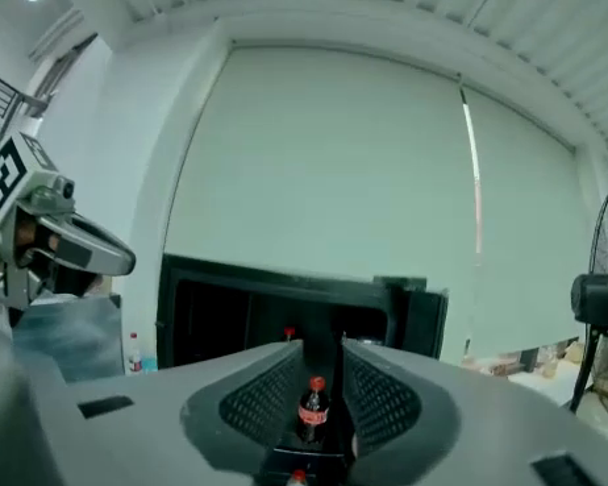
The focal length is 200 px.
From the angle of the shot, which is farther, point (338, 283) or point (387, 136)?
point (387, 136)

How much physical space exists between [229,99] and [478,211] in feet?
5.14

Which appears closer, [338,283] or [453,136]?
[338,283]

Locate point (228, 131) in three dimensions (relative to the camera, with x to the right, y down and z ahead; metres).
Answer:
(-0.419, -0.598, 0.969)

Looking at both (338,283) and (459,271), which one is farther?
(459,271)

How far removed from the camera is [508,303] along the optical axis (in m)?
0.80

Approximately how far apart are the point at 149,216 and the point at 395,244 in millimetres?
1172

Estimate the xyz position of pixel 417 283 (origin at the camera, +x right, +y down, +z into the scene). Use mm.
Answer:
(133, 49, 208)

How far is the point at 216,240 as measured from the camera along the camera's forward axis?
92.1 cm

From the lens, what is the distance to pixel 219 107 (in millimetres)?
989

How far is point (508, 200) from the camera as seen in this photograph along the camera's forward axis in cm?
84.7

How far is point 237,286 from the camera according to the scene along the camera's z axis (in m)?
0.26

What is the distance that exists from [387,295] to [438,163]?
3.382 feet

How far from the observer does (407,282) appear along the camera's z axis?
0.691ft

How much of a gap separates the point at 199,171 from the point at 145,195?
293 millimetres

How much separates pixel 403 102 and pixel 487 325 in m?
1.40

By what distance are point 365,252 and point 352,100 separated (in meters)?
0.84

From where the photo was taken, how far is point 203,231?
929 millimetres

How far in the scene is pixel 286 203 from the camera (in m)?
0.91

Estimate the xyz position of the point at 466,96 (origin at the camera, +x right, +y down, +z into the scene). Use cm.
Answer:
(110.5, -103.3, 92.0)

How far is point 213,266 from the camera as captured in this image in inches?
10.47
